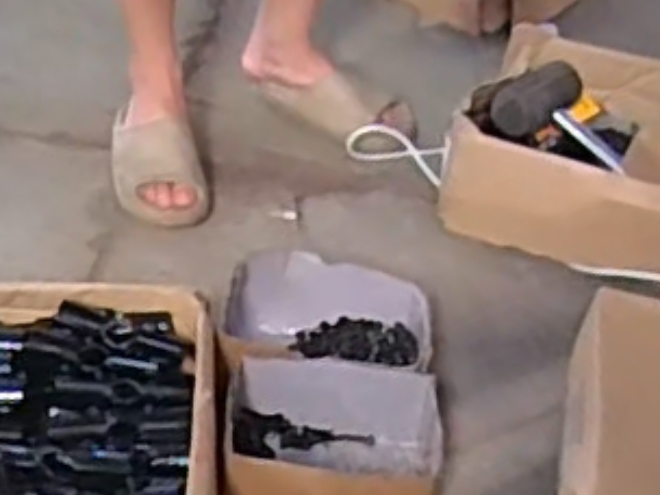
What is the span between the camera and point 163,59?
1527 mm

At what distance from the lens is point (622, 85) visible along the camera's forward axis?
165.3 centimetres

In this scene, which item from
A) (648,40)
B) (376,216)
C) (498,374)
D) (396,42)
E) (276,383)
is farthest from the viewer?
(648,40)

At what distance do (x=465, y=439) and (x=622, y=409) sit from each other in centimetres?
16.7

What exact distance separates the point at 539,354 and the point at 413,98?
21.51 inches

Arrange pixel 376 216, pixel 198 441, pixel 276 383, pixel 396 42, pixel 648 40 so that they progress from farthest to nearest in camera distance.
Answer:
pixel 648 40
pixel 396 42
pixel 376 216
pixel 276 383
pixel 198 441

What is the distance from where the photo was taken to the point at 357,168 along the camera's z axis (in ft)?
5.416

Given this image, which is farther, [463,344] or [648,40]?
[648,40]

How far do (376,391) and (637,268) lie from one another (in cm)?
41.3

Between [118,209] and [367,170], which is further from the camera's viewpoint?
[367,170]

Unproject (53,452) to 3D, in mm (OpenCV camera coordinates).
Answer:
(-234, 174, 1001)

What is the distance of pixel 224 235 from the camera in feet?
4.819

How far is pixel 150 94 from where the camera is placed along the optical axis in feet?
5.053

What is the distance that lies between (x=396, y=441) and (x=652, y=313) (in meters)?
0.271

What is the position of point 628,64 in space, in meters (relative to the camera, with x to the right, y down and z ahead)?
(0.392, -0.242, 1.671)

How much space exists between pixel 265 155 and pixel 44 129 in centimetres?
30.4

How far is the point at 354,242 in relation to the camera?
1.456 meters

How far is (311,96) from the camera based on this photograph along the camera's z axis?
1694mm

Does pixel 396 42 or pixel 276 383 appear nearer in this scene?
pixel 276 383

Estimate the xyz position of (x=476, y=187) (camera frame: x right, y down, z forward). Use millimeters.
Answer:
(175, -71, 1496)

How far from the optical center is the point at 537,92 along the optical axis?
1.559 meters

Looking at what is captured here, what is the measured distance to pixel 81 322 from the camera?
113.9 centimetres

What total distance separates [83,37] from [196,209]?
1.849 ft
